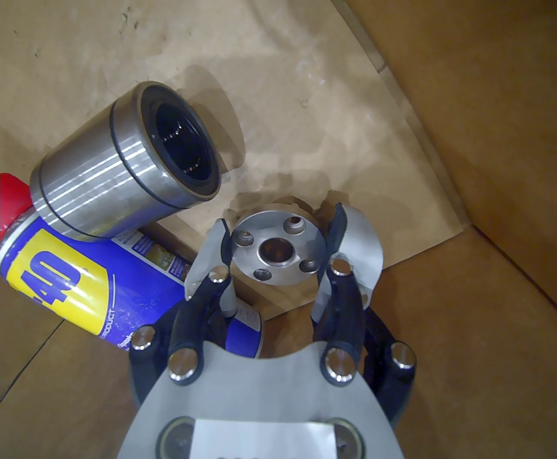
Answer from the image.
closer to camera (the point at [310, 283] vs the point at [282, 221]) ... the point at [282, 221]
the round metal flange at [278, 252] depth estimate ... 13.7 centimetres
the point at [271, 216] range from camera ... 12.1 centimetres
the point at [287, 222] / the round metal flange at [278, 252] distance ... 2.3 centimetres
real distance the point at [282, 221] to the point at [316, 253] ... 3.2 centimetres
